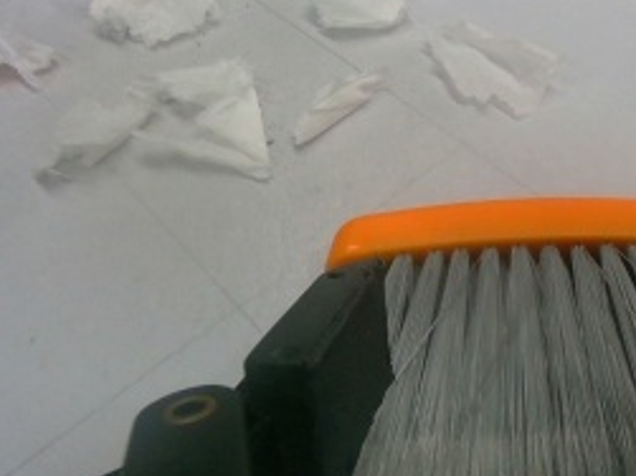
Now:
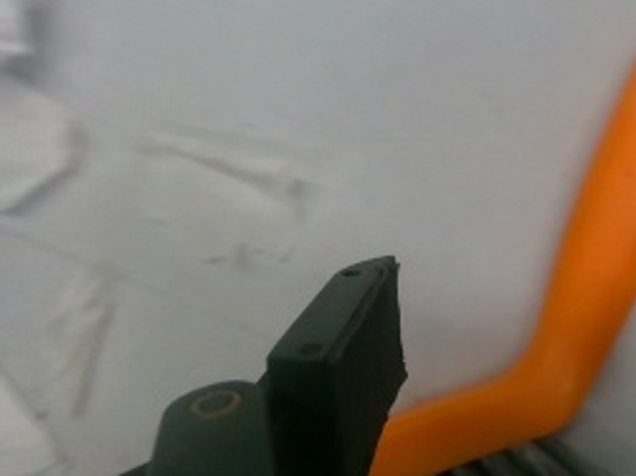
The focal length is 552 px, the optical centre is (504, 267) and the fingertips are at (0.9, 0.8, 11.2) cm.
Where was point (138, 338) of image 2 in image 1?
[377, 123]
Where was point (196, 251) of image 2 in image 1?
[453, 91]
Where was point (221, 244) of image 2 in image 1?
[474, 95]
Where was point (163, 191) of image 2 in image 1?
[446, 58]
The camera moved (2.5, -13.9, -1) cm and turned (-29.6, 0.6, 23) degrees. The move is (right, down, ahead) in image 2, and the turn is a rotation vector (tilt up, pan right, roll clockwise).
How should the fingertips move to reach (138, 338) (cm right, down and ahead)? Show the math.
In image 1: (377, 123)
Lens distortion: small
Corrected for the turn = (377, 123) rotated by (29.6, -0.6, -23) degrees = (202, -165)
Parallax in y = -165 − 338 = -503 px
Pixels from centre = -165 − 267 = -432 px
Depth = (focal length × move down − pixels from centre × move ahead) ÷ parallax = (552 × (-13.9) − (-432) × (-1)) ÷ (-503) = (-7672.8 − 432) ÷ (-503) = -8104.8 ÷ (-503) = 16.1 cm
Right of the camera = (x − centre x) × depth ÷ focal length = (138 − 504) × 16.1 ÷ 552 = -10.7 cm
Down from the camera = (y − centre y) × depth ÷ focal length = (338 − 267) × 16.1 ÷ 552 = 2.1 cm
Offset = (right, down, depth) − fingertips = (-10.7, 2.1, 16.1) − (0.9, 0.8, 11.2) = (-11.6, 1.3, 4.9) cm
Between the fingers? no
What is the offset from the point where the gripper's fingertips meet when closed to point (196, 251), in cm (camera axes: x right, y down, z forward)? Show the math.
In image 1: (453, 91)
Lens distortion: small
Corrected for the turn = (453, 91) rotated by (29.6, -0.6, -23) degrees = (266, -263)
Parallax in y = -263 − 251 = -514 px
Pixels from centre = -263 − 267 = -530 px
Depth = (focal length × move down − pixels from centre × move ahead) ÷ parallax = (552 × (-13.9) − (-530) × (-1)) ÷ (-514) = (-7672.8 − 530) ÷ (-514) = -8202.8 ÷ (-514) = 16.0 cm
Right of the camera = (x − centre x) × depth ÷ focal length = (196 − 504) × 16.0 ÷ 552 = -8.9 cm
Down from the camera = (y − centre y) × depth ÷ focal length = (251 − 267) × 16.0 ÷ 552 = -0.5 cm
Offset = (right, down, depth) − fingertips = (-8.9, -0.5, 16.0) − (0.9, 0.8, 11.2) = (-9.8, -1.3, 4.8) cm
Between the fingers? no
